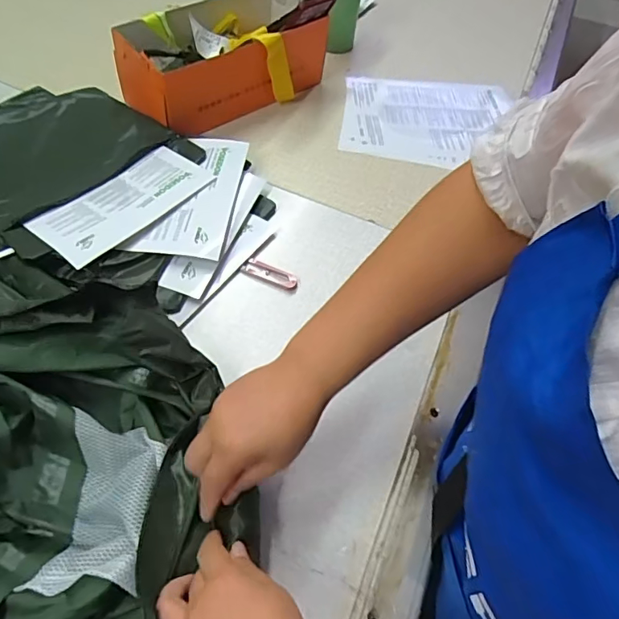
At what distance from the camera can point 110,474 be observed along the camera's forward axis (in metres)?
0.429

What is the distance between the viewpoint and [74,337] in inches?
17.48

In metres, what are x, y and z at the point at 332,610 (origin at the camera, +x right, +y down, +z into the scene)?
(0.016, 0.237, 0.410)

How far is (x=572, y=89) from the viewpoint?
0.282 metres

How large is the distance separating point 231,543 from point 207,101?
0.578 meters

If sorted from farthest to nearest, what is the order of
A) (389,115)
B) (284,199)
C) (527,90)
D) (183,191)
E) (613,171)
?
(527,90), (389,115), (284,199), (183,191), (613,171)

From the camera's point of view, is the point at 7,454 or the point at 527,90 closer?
the point at 7,454

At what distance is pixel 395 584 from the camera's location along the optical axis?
425mm

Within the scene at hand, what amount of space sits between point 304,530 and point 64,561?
195 mm

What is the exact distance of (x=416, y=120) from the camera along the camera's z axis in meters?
0.824

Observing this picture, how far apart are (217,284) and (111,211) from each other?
0.527ft

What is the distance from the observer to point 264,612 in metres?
0.315

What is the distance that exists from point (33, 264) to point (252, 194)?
28.2 cm

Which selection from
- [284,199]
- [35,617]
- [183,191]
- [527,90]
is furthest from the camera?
[527,90]

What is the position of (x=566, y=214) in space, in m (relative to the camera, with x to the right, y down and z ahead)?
(0.129, -0.049, 0.257)

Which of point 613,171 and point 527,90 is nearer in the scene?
point 613,171

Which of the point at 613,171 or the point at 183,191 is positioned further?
the point at 183,191

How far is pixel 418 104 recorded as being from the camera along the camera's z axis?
852 millimetres

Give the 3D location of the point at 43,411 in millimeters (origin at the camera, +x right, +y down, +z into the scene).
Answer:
(-234, 88, 418)

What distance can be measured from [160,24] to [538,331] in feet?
2.305

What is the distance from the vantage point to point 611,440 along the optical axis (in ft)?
0.633

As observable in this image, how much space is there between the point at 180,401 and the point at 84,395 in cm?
10.1

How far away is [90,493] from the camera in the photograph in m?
0.425
